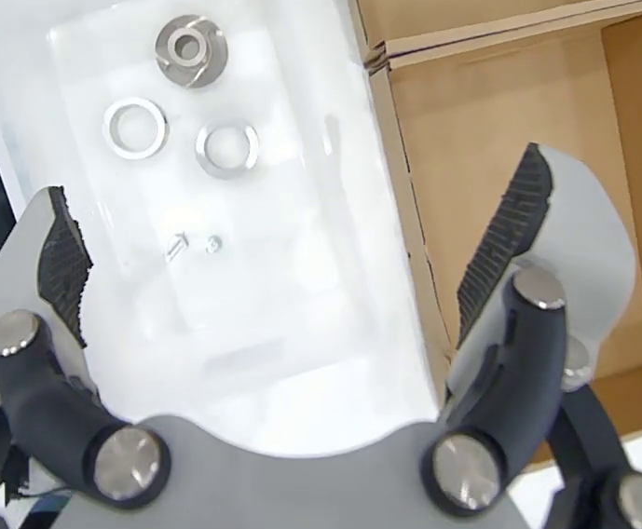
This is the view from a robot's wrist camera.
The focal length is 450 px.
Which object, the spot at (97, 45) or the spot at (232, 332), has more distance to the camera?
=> The spot at (232, 332), I'd say.
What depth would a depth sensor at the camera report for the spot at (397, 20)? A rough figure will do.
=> It's about 33 cm away.
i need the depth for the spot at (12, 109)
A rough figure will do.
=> 27 cm from the camera.
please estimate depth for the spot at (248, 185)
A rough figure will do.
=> Maybe 36 cm.
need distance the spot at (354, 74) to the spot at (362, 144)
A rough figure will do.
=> Roughly 6 cm in a straight line.
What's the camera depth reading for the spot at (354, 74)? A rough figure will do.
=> The camera is 34 cm from the spot at (354, 74).
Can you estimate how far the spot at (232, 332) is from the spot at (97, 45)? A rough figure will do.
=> Roughly 26 cm.
